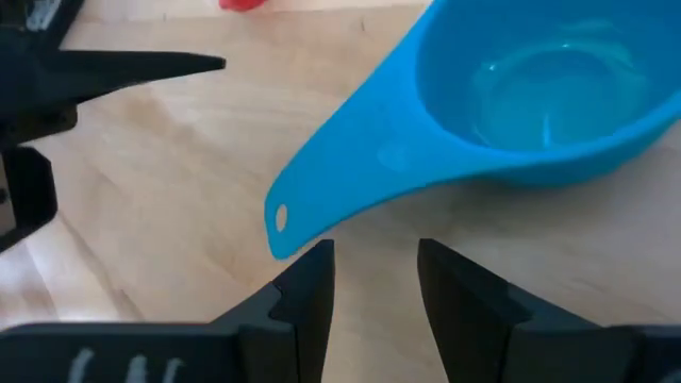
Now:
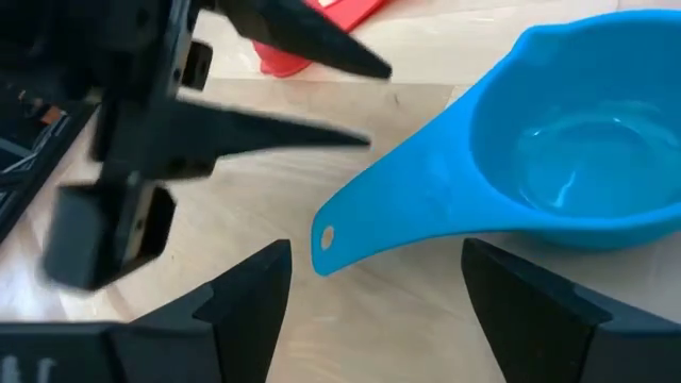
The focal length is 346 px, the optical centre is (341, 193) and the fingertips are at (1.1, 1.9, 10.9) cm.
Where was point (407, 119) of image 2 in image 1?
[374, 46]
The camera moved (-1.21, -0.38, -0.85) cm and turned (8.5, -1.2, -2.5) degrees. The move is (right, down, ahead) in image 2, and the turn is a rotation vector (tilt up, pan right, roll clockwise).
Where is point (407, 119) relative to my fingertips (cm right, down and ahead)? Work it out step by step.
Same point in image 1: (374, 46)
Lens distortion: small
Corrected for the turn = (374, 46) rotated by (-8.5, 1.2, 2.5) degrees = (385, 105)
Parallax in x = 385 - 407 = -22 px
Pixels from centre = 385 - 341 = 44 px
Depth = (focal length * move right - pixels from centre * move ahead) / parallax = (346 * (-1.21) - 44 * (-0.85)) / (-22) = (-418.66 - (-37.4)) / (-22) = -381.26 / (-22) = 17.3 cm
Right of the camera = (x - centre x) * depth / focal length = (407 - 341) * 17.3 / 346 = 3.3 cm
Down from the camera = (y - centre y) * depth / focal length = (119 - 193) * 17.3 / 346 = -3.7 cm
From the fingertips = (right, down, depth) - fingertips = (3.3, -3.7, 17.3) - (1.1, 1.9, 10.9) = (2.2, -5.6, 6.4) cm
Between the fingers? no
